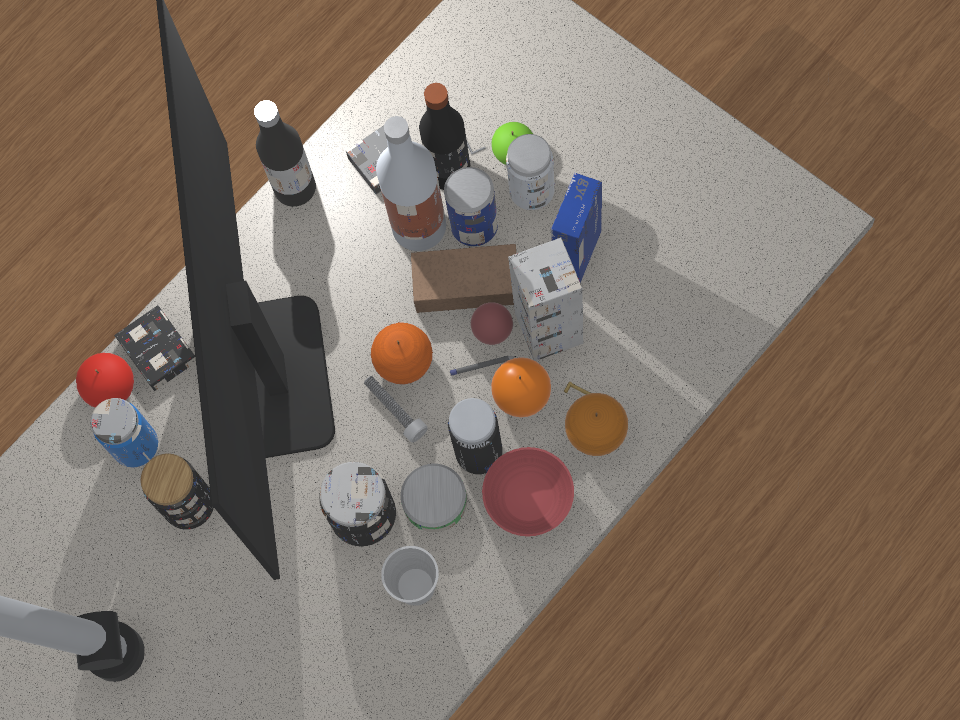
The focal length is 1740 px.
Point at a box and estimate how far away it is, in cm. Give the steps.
Location: (462, 278)
Edges: (462, 248), (467, 308)
Apparent size = √((467 − 462)² + (308 − 248)²) = 60 px
Real size ≈ 8.1 cm
Distance = focal length × real size / apparent size = 1740 × 8.1 / 60 = 234.9 cm
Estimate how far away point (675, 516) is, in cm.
299.1
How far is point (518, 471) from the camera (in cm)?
227.9
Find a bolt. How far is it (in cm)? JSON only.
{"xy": [397, 411], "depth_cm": 230.1}
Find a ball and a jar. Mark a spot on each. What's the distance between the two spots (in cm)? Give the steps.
Ball: at (491, 323), depth ≈ 229.8 cm
Jar: at (177, 491), depth ≈ 216.4 cm
Difference across the image ≈ 44.5 cm
Depth difference = 229.8 − 216.4 = 13.4 cm
Distance = √(difference across the image² + depth difference²) = √(44.5² + 13.4²) = 46.5 cm
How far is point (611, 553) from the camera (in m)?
2.98
